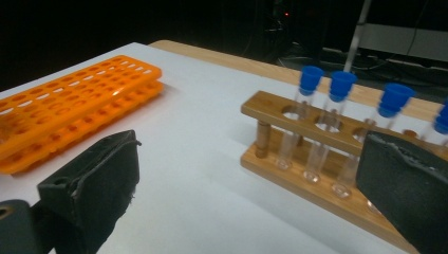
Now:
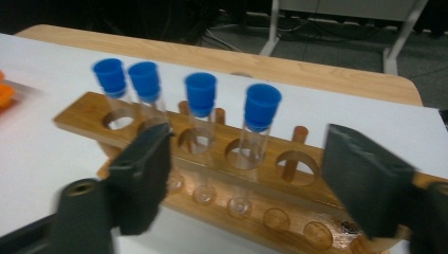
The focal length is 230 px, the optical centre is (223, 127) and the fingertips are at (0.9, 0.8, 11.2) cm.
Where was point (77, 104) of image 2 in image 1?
[255, 98]
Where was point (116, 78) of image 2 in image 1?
[316, 80]
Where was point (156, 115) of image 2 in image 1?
[326, 114]
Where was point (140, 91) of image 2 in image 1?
[335, 92]
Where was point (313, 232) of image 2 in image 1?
out of view
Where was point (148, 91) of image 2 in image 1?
[342, 93]
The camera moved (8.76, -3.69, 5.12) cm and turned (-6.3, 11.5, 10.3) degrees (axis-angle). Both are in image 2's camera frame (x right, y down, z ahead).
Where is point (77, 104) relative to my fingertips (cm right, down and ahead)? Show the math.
Match in image 1: (255, 98)
Lens distortion: small
With the camera's turn undone = (255, 98) rotated by (6.3, -11.5, -10.3) degrees = (201, 71)
Disparity in x = 201 - 77 = 124 px
Pixels from centre = 201 - 223 = -22 px
Depth = (focal length * move right - pixels from centre * move ahead) / disparity = (230 * 8.76 - (-22) * 5.12) / 124 = (2014.8 - (-112.64)) / 124 = 2127.44 / 124 = 17.2 cm
Right of the camera = (x - centre x) * depth / focal length = (77 - 223) * 17.2 / 230 = -10.9 cm
Down from the camera = (y - centre y) * depth / focal length = (104 - 127) * 17.2 / 230 = -1.7 cm
Offset = (right, down, depth) - fingertips = (-10.9, -1.7, 17.2) - (0.9, 0.8, 11.2) = (-11.8, -2.5, 6.0) cm
If I closed now, would that point be between the fingertips? no
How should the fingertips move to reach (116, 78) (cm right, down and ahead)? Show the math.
Match in image 1: (316, 80)
Lens distortion: small
With the camera's turn undone = (316, 80) rotated by (6.3, -11.5, -10.3) degrees = (256, 45)
Disparity in x = 256 - 116 = 140 px
Pixels from centre = 256 - 223 = 33 px
Depth = (focal length * move right - pixels from centre * move ahead) / disparity = (230 * 8.76 - 33 * 5.12) / 140 = (2014.8 - 168.96) / 140 = 1845.84 / 140 = 13.2 cm
Right of the camera = (x - centre x) * depth / focal length = (116 - 223) * 13.2 / 230 = -6.1 cm
Down from the camera = (y - centre y) * depth / focal length = (78 - 127) * 13.2 / 230 = -2.8 cm
Offset = (right, down, depth) - fingertips = (-6.1, -2.8, 13.2) - (0.9, 0.8, 11.2) = (-7.0, -3.6, 2.0) cm
If I closed now, would that point be between the fingertips? no
